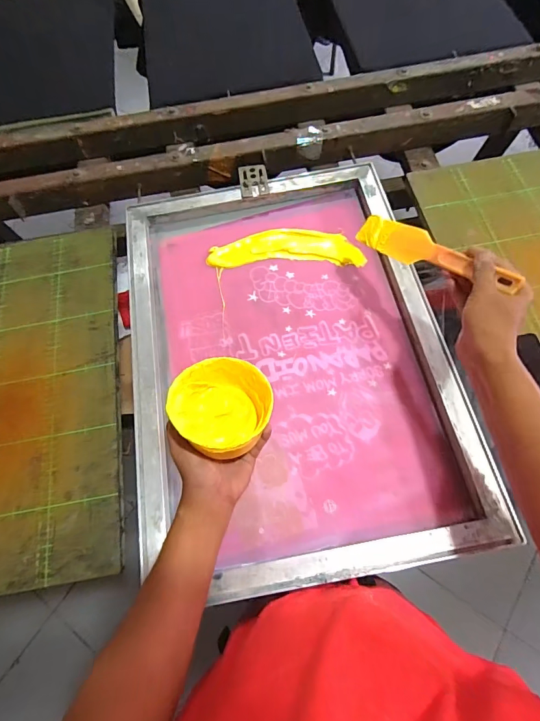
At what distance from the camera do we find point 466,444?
52.9cm

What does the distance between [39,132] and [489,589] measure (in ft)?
5.660

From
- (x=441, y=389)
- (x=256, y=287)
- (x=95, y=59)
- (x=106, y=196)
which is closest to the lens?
(x=441, y=389)

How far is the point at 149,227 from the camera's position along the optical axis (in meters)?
0.735

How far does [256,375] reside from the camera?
45.0 centimetres

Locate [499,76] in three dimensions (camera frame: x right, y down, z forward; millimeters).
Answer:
(484, -598, 851)

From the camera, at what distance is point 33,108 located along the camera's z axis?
177.7 cm

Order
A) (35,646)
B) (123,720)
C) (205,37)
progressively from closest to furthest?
(123,720) → (205,37) → (35,646)

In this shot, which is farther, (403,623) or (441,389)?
(441,389)

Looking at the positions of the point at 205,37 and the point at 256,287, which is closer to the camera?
the point at 256,287

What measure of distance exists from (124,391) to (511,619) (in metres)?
1.326

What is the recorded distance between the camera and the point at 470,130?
2.704 ft

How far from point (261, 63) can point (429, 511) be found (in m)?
1.039

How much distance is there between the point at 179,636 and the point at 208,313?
452mm

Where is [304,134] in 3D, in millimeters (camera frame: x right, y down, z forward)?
(67, -439, 777)

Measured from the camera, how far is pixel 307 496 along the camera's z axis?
0.536 m

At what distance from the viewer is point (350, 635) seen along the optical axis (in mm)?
340

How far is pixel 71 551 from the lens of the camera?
516 millimetres

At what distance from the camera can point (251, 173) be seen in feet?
2.462

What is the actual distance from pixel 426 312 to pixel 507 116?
1.639ft

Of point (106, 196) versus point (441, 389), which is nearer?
point (441, 389)

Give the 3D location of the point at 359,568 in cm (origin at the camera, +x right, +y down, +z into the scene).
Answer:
(10.8, 25.1, 47.4)

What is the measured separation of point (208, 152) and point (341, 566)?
74.4cm
